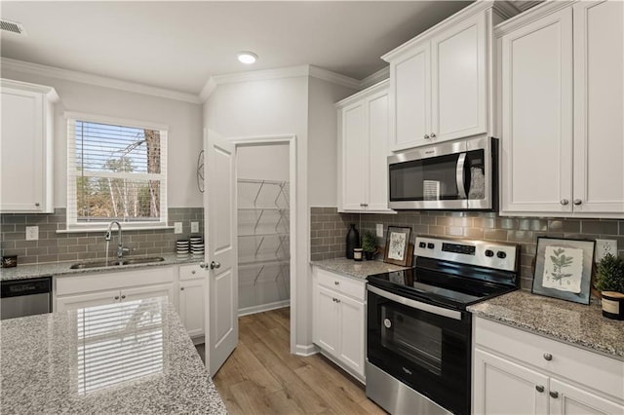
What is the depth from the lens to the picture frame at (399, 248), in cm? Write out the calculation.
Edge pixels: (398, 225), (398, 265)
True span across the line of sight ≈ 35.6 cm
Apparent span = 265 - 225 = 40 px
Focal length ≈ 310 px
Distance = focal length × true span / apparent span = 310 × 35.6 / 40 = 275.9 cm
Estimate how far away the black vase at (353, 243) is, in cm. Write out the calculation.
Edge pixels: (352, 223), (352, 259)
True span across the line of sight ≈ 35.0 cm
Apparent span = 259 - 223 = 36 px
Distance = focal length × true span / apparent span = 310 × 35.0 / 36 = 301.4 cm
